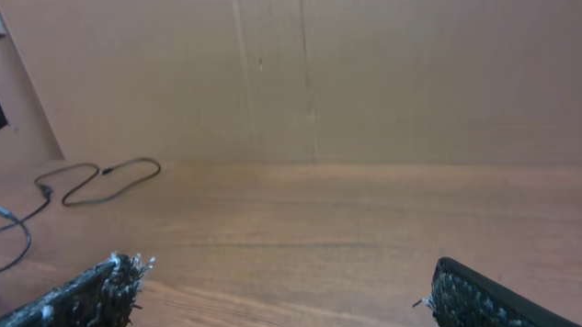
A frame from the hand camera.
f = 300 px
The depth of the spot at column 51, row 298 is 6.3 cm.
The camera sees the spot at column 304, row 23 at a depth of 57.0 cm.
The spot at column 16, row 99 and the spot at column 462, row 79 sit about 117.0 cm from each other.
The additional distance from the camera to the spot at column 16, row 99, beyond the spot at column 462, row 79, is 33.5 cm.
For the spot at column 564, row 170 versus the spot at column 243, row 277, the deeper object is the spot at column 564, row 170.
